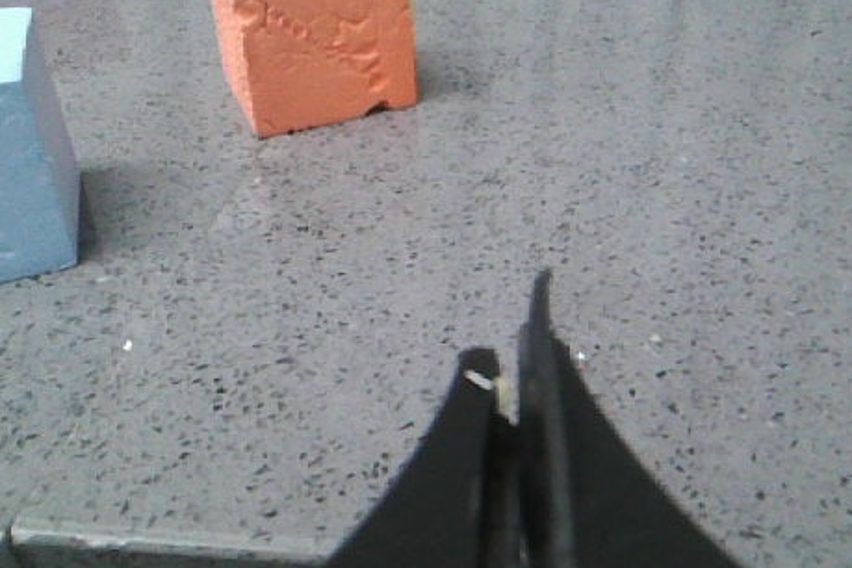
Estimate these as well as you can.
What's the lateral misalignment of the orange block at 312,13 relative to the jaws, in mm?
It comes to 70 millimeters to the left.
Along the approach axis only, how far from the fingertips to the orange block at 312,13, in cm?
The orange block at 312,13 is 22.0 centimeters ahead.
